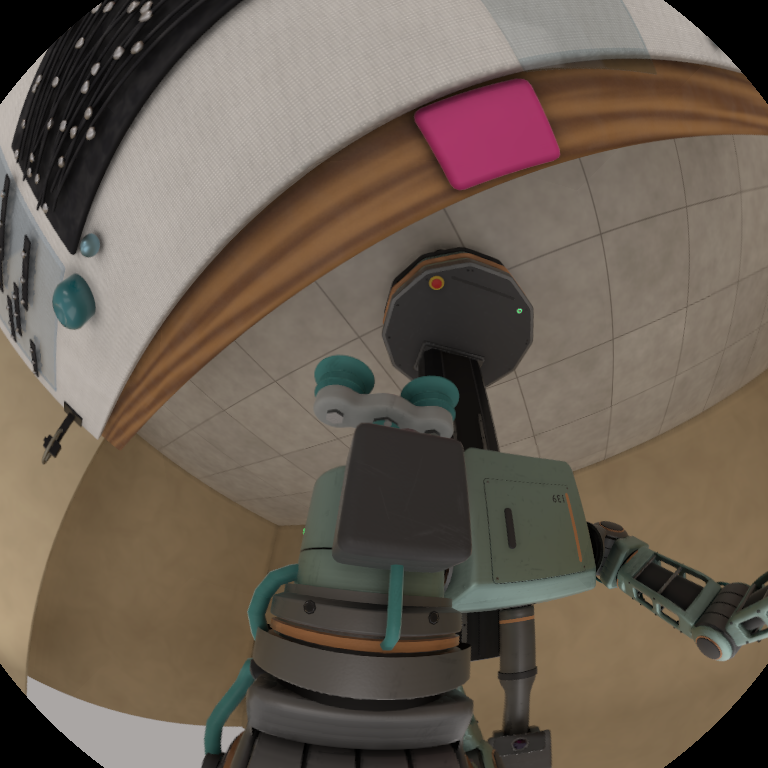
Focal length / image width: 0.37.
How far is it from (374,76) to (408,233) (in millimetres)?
838

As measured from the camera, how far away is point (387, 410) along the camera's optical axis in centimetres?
12.9

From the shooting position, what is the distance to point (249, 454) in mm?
2199

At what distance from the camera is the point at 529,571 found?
1.045 ft

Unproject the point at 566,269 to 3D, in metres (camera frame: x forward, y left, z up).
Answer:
(0.977, -0.775, 0.486)

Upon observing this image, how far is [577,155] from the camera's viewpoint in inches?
9.26

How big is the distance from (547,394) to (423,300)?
1.059m

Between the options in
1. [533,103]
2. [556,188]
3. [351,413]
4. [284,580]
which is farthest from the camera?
[556,188]

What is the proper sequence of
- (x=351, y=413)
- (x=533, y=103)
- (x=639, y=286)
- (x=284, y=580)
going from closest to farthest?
(x=284, y=580) < (x=351, y=413) < (x=533, y=103) < (x=639, y=286)

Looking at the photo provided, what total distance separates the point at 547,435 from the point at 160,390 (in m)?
2.102

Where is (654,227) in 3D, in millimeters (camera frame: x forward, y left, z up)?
(729, -1213, 702)

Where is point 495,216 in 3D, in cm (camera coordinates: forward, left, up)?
(88.5, -41.5, 62.4)

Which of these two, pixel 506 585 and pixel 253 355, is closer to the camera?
pixel 506 585

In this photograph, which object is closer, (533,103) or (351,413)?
(351,413)

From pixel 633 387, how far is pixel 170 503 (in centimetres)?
436.0

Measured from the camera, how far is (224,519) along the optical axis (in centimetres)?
292.7

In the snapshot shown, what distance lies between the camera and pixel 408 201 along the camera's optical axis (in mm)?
322

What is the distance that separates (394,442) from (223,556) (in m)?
3.869

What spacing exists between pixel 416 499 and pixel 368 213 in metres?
0.375

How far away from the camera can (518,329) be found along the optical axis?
36.70 inches

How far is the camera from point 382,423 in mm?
128

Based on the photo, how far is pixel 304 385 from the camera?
5.152 ft

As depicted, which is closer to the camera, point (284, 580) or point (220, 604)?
point (284, 580)
